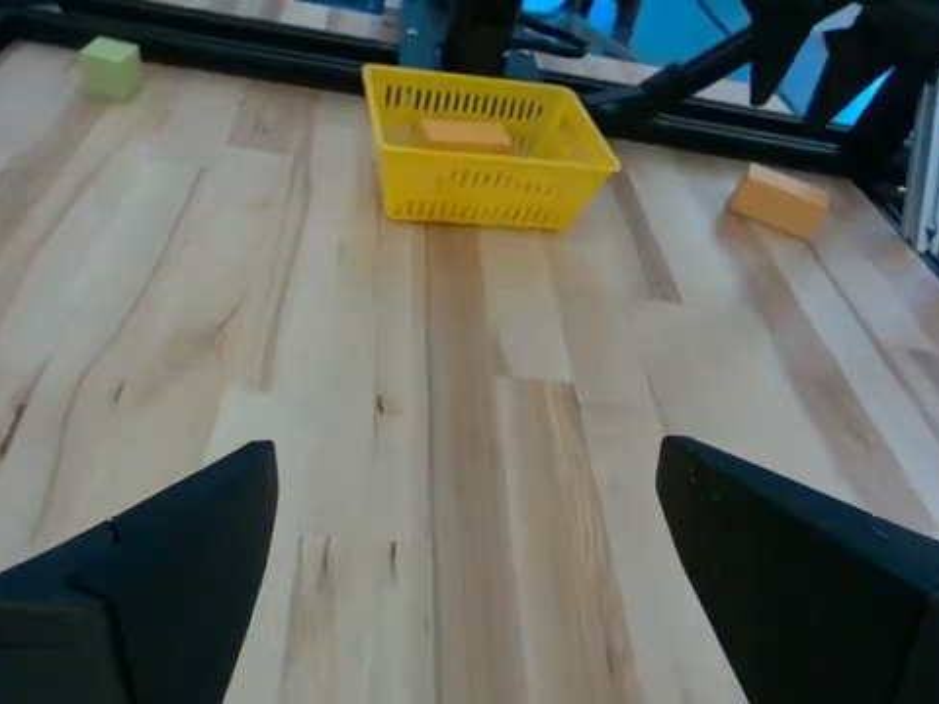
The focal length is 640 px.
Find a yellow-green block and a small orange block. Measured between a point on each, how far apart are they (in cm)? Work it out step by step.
Yellow-green block: at (110, 57), depth: about 43.5 cm
Small orange block: at (775, 198), depth: about 47.5 cm
Offset in the image plane: about 49.1 cm
Depth offset = 47.5 - 43.5 = 4.0 cm
Straight-line distance = sqrt(offset in the image plane^2 + depth offset^2) = sqrt(49.1^2 + 4.0^2) = 49.3 cm
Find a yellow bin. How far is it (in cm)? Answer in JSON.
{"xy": [527, 188], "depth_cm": 39.4}
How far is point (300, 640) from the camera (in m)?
0.22
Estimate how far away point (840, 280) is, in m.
0.45
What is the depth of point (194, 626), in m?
0.08
